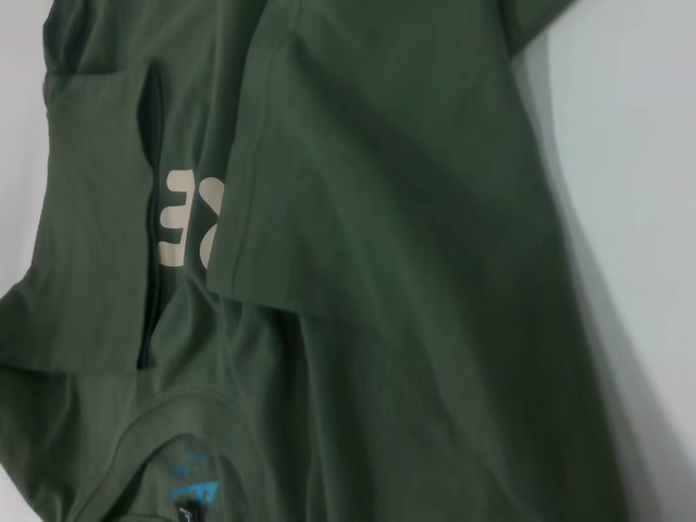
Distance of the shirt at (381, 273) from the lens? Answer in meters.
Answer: about 0.249 m
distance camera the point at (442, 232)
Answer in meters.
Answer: about 0.232 m
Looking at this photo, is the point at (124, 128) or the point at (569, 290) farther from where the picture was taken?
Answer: the point at (124, 128)
